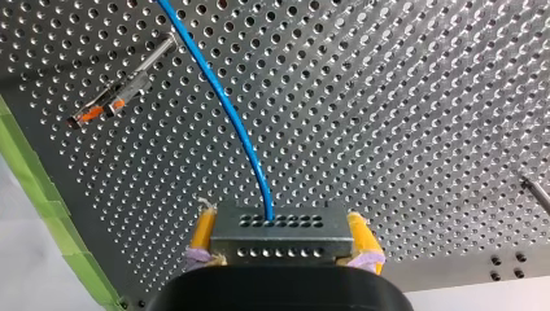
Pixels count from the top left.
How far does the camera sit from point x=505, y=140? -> 411 mm
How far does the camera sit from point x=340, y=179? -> 449 mm
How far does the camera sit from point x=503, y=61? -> 366 mm
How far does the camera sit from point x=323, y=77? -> 384 mm
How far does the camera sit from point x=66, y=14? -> 366 mm
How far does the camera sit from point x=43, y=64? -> 393 mm
